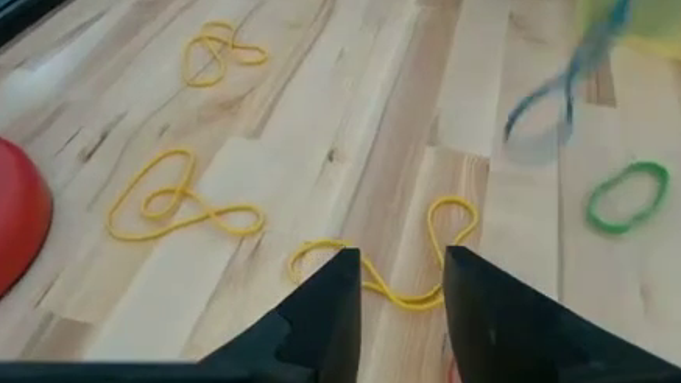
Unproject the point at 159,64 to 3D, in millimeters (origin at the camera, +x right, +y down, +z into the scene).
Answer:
(-144, -102, 407)

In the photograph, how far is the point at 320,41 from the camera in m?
0.430

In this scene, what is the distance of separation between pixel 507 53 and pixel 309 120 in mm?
185

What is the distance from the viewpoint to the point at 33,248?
28.1 centimetres

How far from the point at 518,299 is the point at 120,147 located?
0.321 meters

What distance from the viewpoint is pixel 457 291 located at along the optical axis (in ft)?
0.309

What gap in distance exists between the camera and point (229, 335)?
0.253 m

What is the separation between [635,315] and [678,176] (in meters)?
0.122

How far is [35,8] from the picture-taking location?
0.449 meters

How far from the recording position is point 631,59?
0.413 m

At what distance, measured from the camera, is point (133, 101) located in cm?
37.5

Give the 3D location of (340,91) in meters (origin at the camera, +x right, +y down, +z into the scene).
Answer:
(0.000, -0.076, 0.383)

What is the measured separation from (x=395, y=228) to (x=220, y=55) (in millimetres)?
221

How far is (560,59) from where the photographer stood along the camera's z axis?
1.353ft

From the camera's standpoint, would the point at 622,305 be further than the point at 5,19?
No

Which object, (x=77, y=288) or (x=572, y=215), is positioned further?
(x=572, y=215)

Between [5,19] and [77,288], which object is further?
[5,19]

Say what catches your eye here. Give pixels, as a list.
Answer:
- yellow band [409,301]
